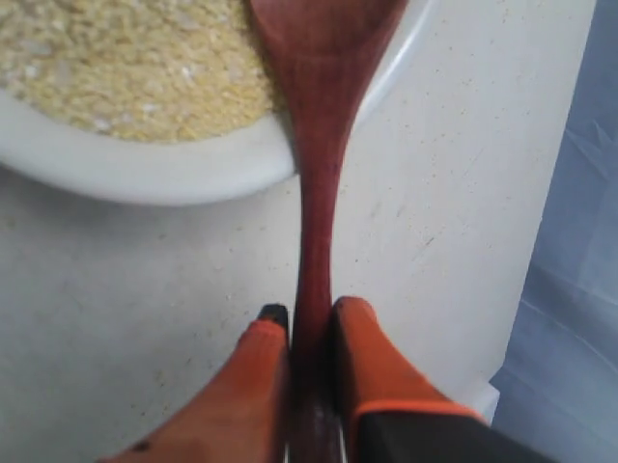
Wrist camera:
### Calculate the distance from the wooden spoon near 319,145 to the bowl near 194,177. [inches] A rough figure will do.
1

### Camera distance of the grain near 126,68? [inches] A rough figure will do.
3

### Say which is nearer to the lens: the spot at 544,166 or the bowl near 194,177.
bowl near 194,177

### Where along the depth axis is the spot at 352,348, counting from the camera? [inches] A rough figure will do.
4

### Is the distance from the camera to the wooden spoon near 319,145 smaller than the distance from the camera to the spot at 506,399? Return a boolean.
true

